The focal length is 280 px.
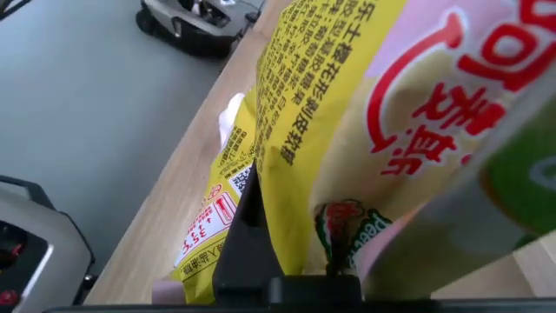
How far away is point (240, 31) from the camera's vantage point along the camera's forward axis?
6.494 feet

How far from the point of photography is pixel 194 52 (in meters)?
1.89

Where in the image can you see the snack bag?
(347, 113)

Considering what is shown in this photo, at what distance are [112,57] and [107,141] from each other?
1.849 ft

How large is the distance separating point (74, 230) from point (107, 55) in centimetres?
107.7

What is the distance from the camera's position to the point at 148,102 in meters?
1.45

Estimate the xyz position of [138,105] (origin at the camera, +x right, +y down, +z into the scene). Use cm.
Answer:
(-68.7, -25.2, 139.6)

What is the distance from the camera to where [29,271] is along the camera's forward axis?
0.66m

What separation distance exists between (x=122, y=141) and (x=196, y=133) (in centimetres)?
92.0

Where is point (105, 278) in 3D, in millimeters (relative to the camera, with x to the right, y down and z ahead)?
(-175, 124, 286)

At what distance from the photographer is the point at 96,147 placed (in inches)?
45.11

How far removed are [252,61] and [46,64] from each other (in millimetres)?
1093

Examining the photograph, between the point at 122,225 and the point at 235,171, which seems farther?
the point at 122,225

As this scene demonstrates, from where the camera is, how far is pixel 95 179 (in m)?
1.06

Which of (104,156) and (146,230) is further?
(104,156)

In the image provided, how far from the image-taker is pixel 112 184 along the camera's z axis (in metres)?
1.08

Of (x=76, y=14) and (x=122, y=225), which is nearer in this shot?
(x=122, y=225)

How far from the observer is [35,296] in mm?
639
